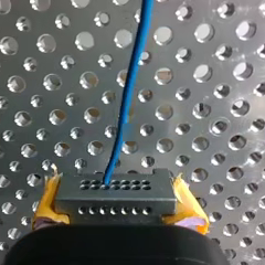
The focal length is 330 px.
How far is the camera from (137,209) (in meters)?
0.118

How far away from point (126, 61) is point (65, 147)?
0.207 feet

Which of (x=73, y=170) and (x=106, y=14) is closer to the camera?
(x=106, y=14)

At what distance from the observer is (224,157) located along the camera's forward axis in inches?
7.74

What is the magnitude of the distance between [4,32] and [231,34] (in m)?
0.115

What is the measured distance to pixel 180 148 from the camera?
0.194m

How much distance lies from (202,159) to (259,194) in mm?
42

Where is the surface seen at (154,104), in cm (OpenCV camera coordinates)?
(1.2, -1.5, 18.4)

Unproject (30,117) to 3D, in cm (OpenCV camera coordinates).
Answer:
(-5.8, -0.9, 18.7)

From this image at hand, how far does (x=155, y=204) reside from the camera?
11.8 centimetres

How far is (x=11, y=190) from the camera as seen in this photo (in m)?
0.204

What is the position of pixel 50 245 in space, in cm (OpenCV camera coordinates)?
(-1.9, 2.6, 7.4)

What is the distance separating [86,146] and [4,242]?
9.4 cm

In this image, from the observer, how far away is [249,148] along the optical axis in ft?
0.638

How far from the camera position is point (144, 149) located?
0.194 metres

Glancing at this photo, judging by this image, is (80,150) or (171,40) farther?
(80,150)

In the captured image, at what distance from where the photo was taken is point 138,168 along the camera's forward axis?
0.651ft

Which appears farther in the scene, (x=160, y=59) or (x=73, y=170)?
(x=73, y=170)

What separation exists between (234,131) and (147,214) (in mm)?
93

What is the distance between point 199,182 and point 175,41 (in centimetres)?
8.4

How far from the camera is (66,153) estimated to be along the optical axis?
19.6cm
